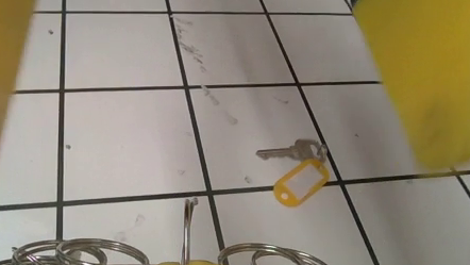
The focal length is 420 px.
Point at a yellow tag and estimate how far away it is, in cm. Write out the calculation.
Position in the image: (301, 183)
Edges: (291, 170), (311, 196)
Apparent size = sqrt((311 - 291)^2 + (196 - 170)^2) = 33 px
Actual size: about 2.3 cm
Depth = focal length * actual size / apparent size = 420 * 2.3 / 33 = 29.3 cm
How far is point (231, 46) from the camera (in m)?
0.387
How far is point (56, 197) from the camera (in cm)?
27.2
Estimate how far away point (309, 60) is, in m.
0.389
